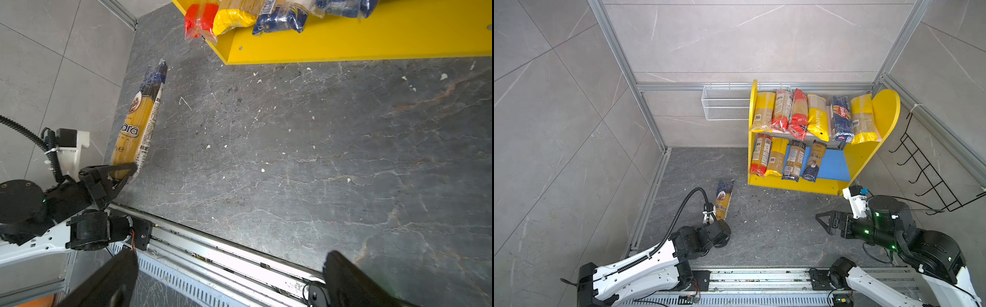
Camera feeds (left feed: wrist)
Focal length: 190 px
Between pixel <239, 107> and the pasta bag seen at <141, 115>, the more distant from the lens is pixel <239, 107>.
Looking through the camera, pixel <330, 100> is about 39.3 cm away.
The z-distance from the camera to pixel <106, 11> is 74.0 cm.
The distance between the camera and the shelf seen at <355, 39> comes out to 38.6 cm.
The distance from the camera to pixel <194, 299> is 43.2 cm.
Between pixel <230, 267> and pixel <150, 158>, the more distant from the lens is pixel <150, 158>.
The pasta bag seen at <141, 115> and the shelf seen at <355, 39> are 46.0 cm apart.
